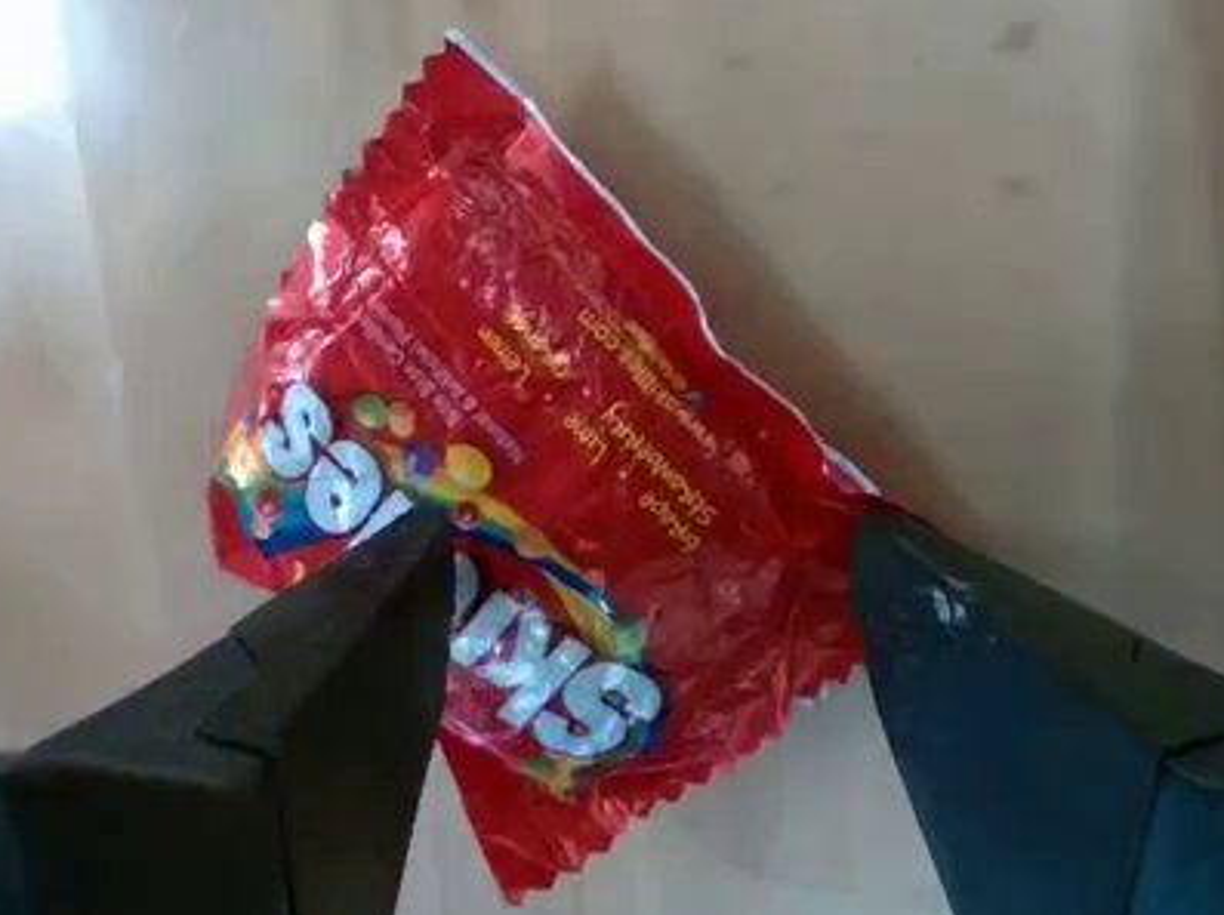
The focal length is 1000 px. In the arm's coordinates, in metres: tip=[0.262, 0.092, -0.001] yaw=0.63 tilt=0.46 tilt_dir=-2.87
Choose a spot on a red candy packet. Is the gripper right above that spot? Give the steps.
Red candy packet: at (494, 377)
Going straight down, the gripper lands at: (666, 561)
Error right in the image ≈ -0.016 m
Error up in the image ≈ 0.020 m
Image right, in the arm's axes = (cos(yaw), sin(yaw)) = (cos(0.63), sin(0.63)) = (0.808, 0.589)
Image up, in the arm's axes = (-sin(yaw), cos(yaw)) = (-0.589, 0.808)
Move = error right × image right + error up × image up = -0.016 × (0.808, 0.589) + 0.020 × (-0.589, 0.808) = (-0.025, 0.007) m
Goal = tip + move = (0.262, 0.092) + (-0.025, 0.007) = (0.237, 0.099) m
Length of the move = √((-0.025)² + 0.007²) = 0.026 m
Lined up (within 0.02 m)? 0.026 ≥ 0.02, so no
